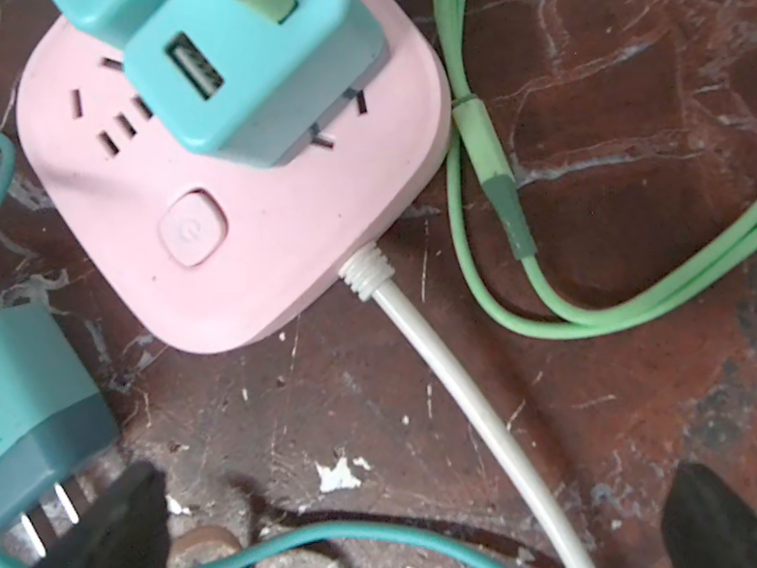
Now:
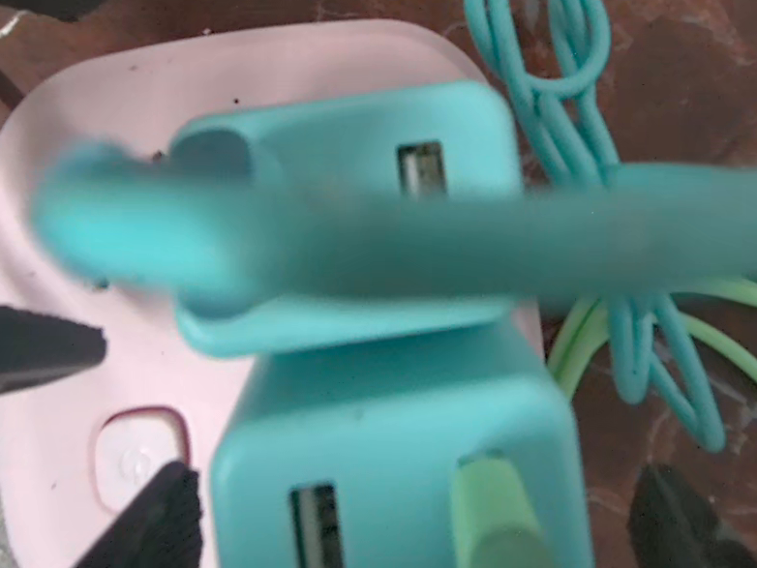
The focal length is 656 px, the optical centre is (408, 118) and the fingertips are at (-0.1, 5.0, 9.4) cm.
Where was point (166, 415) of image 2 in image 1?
[193, 193]
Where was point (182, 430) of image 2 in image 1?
[205, 194]
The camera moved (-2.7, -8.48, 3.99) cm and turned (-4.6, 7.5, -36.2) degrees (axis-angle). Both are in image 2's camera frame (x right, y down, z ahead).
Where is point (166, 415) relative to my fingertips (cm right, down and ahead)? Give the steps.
Same point in image 1: (193, 193)
Lens distortion: small
Without the rotation = (193, 193) rotated by (4.6, -7.5, 36.2) degrees = (111, -30)
Disparity in y = -30 - 415 = -445 px
Pixels from centre = -30 - 118 = -148 px
Depth = (focal length * move down - pixels from centre * move ahead) / disparity = (656 * (-8.48) - (-148) * 3.99) / (-445) = (-5562.88 - (-590.52)) / (-445) = -4972.36 / (-445) = 11.2 cm
Right of the camera ~ -4.1 cm
Down from the camera ~ 4.7 cm
From the fingertips = (right, down, depth) - fingertips = (-4.1, 4.7, 11.2) - (-0.1, 5.0, 9.4) = (-4.0, -0.3, 1.8) cm
Between the fingers? no
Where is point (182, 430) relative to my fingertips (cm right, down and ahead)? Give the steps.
Same point in image 1: (205, 194)
Lens distortion: small
Without the rotation = (205, 194) rotated by (4.6, -7.5, 36.2) degrees = (122, -22)
Disparity in y = -22 - 430 = -452 px
Pixels from centre = -22 - 118 = -140 px
Depth = (focal length * move down - pixels from centre * move ahead) / disparity = (656 * (-8.48) - (-140) * 3.99) / (-452) = (-5562.88 - (-558.6)) / (-452) = -5004.28 / (-452) = 11.1 cm
Right of the camera ~ -3.8 cm
Down from the camera ~ 4.9 cm
From the fingertips = (right, down, depth) - fingertips = (-3.8, 4.9, 11.1) - (-0.1, 5.0, 9.4) = (-3.7, -0.1, 1.7) cm
Between the fingers? no
